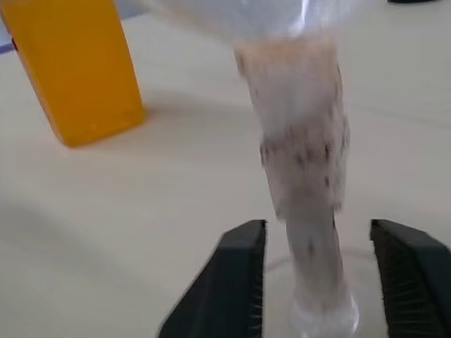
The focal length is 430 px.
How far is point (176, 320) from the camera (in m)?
0.07
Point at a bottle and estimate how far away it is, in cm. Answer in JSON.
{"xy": [58, 9], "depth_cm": 23.7}
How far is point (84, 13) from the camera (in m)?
0.25
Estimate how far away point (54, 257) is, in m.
0.19
